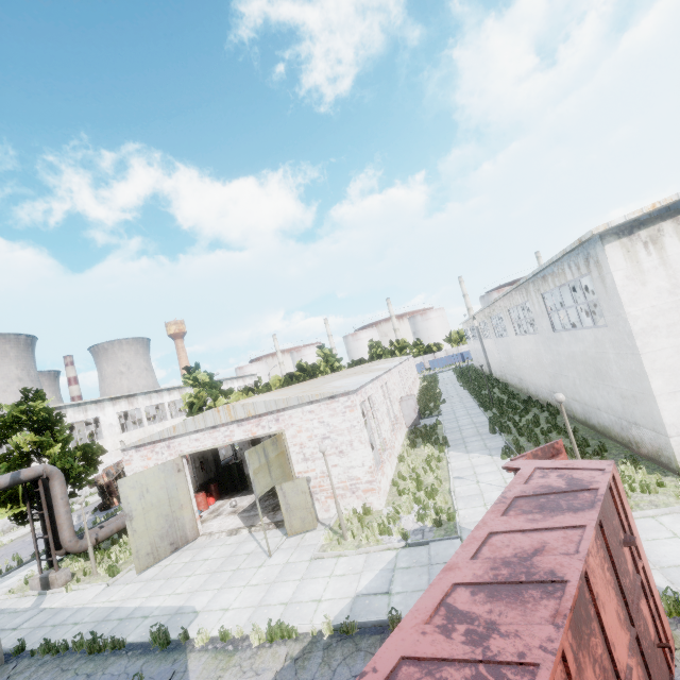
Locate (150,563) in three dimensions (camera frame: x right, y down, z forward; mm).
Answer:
(-7971, 9400, 14289)

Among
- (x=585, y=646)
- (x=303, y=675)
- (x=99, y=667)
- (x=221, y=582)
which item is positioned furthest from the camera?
(x=221, y=582)

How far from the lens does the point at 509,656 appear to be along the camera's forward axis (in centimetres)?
300

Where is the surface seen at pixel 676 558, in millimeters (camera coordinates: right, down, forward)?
(7445, 4834, 7527)

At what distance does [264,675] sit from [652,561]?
8.96m

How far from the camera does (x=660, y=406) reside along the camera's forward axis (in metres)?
10.6

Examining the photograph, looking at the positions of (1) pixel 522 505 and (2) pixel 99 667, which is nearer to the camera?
(1) pixel 522 505

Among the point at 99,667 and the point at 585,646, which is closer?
the point at 585,646

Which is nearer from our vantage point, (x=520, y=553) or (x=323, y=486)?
(x=520, y=553)

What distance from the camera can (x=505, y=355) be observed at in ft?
102

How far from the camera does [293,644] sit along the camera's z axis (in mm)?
8055

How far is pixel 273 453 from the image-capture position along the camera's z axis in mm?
14156

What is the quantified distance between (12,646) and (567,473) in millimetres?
17606

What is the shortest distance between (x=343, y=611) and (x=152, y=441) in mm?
12655

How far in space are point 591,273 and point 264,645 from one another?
15163mm

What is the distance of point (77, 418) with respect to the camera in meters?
36.5

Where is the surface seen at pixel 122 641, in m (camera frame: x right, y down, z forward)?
(-6.16, 8.54, 9.64)

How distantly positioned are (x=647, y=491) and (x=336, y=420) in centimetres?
1034

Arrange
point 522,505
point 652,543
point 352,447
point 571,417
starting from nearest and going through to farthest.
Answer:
point 522,505
point 652,543
point 352,447
point 571,417

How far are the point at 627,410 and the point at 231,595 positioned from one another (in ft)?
49.7

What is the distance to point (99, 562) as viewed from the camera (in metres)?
15.8

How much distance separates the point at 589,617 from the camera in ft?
12.0

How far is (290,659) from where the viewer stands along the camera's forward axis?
25.1 feet
